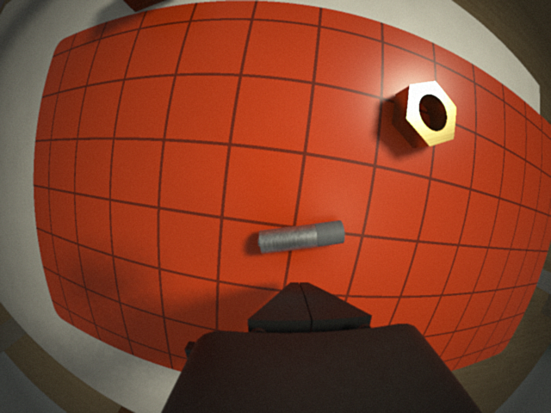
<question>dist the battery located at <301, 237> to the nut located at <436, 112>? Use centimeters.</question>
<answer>12.3 centimetres.</answer>
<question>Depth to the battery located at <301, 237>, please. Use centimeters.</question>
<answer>12.9 centimetres.</answer>
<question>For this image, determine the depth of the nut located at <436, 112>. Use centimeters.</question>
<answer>11.9 centimetres.</answer>
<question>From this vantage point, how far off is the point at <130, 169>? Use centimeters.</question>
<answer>13.8 centimetres.</answer>
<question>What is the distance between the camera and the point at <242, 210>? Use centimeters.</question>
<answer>14.2 centimetres.</answer>
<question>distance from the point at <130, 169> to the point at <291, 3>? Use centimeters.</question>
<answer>16.5 centimetres.</answer>
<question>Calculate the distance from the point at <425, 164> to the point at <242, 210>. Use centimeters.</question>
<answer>12.9 centimetres.</answer>
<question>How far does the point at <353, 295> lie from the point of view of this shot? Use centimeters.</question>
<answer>15.0 centimetres.</answer>
